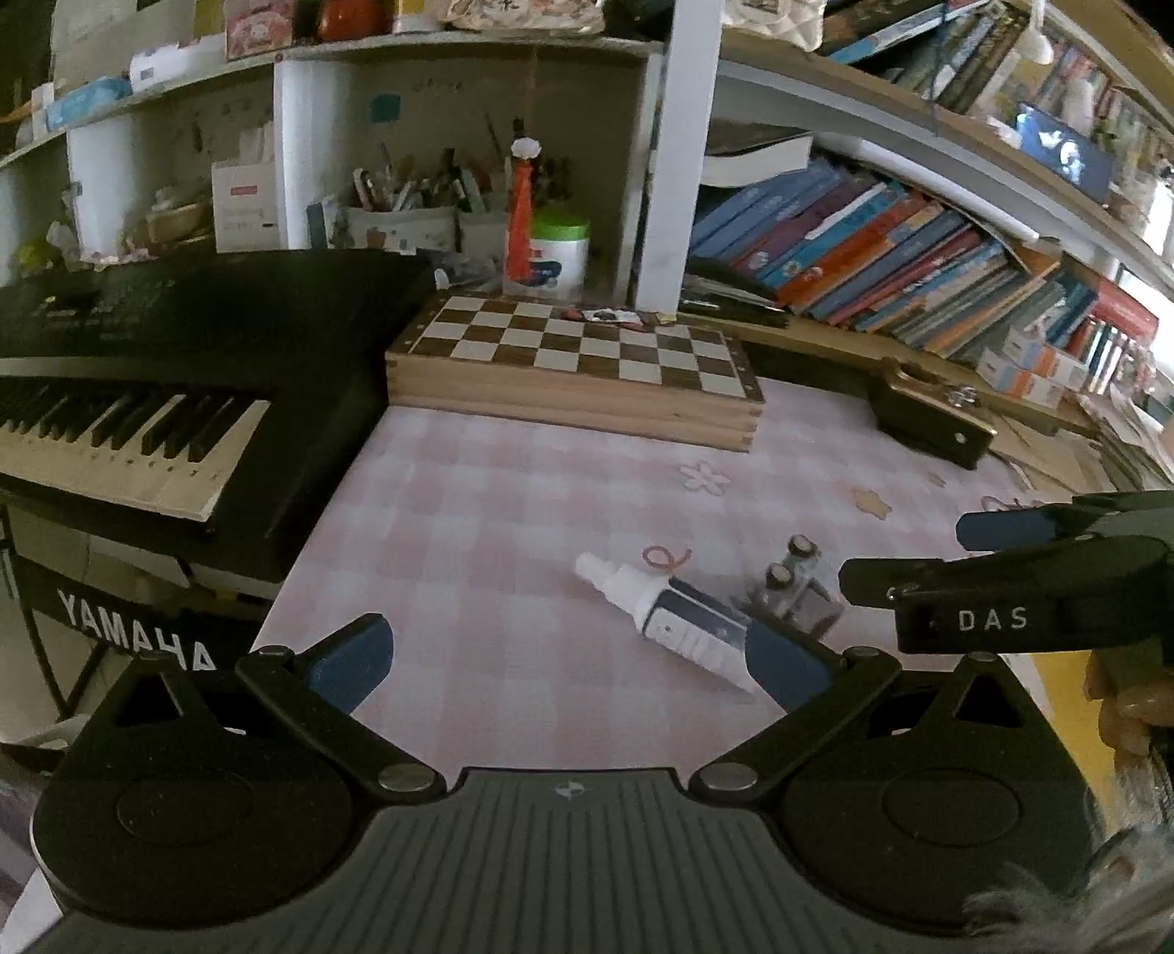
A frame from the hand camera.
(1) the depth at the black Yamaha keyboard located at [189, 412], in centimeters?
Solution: about 35.7 cm
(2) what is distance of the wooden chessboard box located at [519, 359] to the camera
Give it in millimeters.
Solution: about 396 mm
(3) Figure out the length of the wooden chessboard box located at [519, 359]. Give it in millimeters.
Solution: about 281 mm
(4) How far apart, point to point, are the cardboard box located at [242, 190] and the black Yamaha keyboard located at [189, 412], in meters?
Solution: about 0.359 m
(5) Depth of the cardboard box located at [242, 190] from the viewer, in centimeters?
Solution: about 51.6 cm
